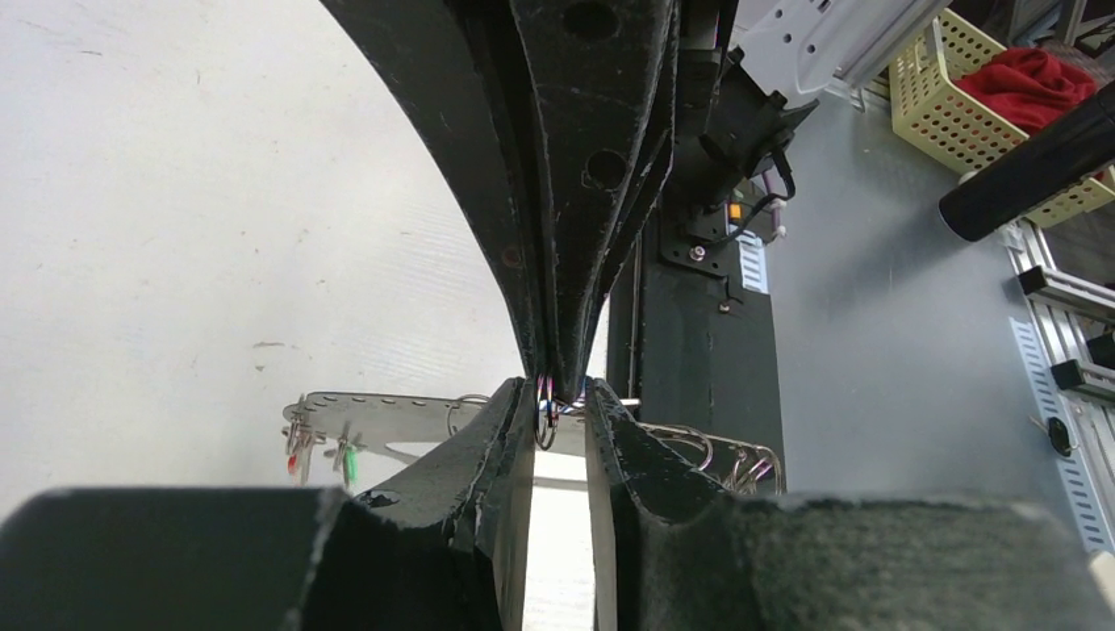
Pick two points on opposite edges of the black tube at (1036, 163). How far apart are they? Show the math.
True size: about 6.5 cm
Edges: (1022, 142), (1056, 192)
Size in the image = sqrt((1056 - 1022)^2 + (192 - 142)^2) = 60 px
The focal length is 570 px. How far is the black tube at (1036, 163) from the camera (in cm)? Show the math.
Distance = focal length * true size / size in the image = 570 * 6.5 / 60 = 61.8 cm
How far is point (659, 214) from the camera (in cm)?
51.9
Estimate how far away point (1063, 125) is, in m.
0.586
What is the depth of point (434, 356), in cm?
39.2
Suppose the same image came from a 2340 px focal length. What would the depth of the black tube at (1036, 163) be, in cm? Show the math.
Distance = focal length * true size / size in the image = 2340 * 6.5 / 60 = 253.5 cm
